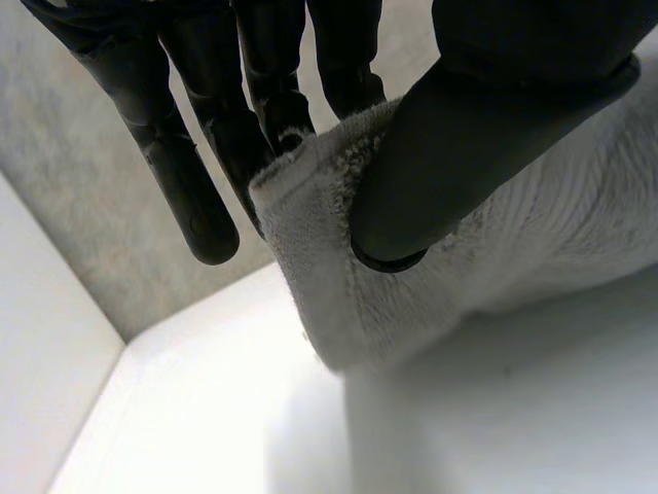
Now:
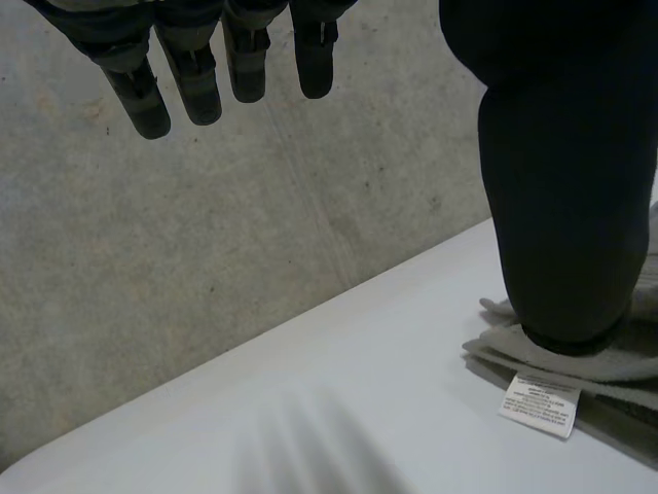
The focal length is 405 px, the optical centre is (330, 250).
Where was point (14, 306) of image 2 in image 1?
[118, 215]
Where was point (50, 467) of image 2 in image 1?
[169, 338]
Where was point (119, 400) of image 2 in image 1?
[207, 292]
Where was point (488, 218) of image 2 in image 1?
hidden
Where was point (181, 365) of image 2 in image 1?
[254, 264]
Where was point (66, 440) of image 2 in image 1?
[171, 321]
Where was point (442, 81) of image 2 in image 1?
out of view
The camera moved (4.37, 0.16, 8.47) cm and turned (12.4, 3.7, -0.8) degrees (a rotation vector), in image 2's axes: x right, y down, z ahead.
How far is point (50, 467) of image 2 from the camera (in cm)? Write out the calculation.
In image 1: (169, 338)
Lens distortion: small
With the camera's turn undone = (169, 338) rotated by (-12.4, -3.7, 0.8) degrees = (122, 437)
Shift in x = 122 - 50 = 72 px
Pixels from centre = 122 - 330 = -208 px
Depth = (focal length × move right - pixels from centre × move ahead) / shift = (405 × 4.37 - (-208) × 8.47) / 72 = (1769.85 - (-1761.76)) / 72 = 3531.61 / 72 = 49.1 cm
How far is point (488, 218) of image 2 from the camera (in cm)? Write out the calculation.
In image 1: hidden, so can't triangulate
Depth by eye ≈ 76.8 cm
